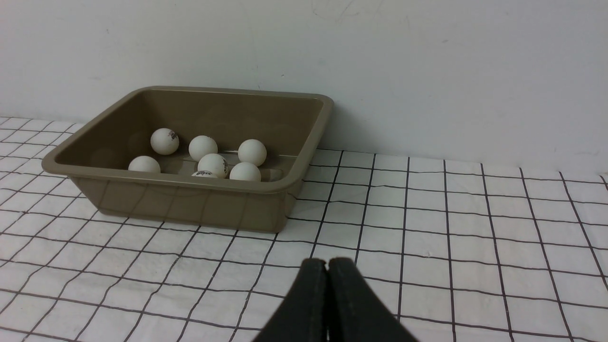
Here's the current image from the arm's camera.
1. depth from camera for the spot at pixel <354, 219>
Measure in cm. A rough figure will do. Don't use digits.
fifty-two centimetres
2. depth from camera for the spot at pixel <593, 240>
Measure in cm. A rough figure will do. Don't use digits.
forty-seven centimetres
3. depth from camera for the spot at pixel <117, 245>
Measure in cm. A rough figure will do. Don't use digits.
fifty centimetres
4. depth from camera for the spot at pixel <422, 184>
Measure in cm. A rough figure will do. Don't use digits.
fifty-seven centimetres
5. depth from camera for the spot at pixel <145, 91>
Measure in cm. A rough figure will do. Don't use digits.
sixty-two centimetres
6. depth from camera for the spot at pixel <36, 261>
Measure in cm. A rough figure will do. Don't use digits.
forty-nine centimetres
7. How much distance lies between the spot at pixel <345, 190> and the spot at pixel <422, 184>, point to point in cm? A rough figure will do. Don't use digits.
ten centimetres
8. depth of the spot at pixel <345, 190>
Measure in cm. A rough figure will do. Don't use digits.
fifty-seven centimetres
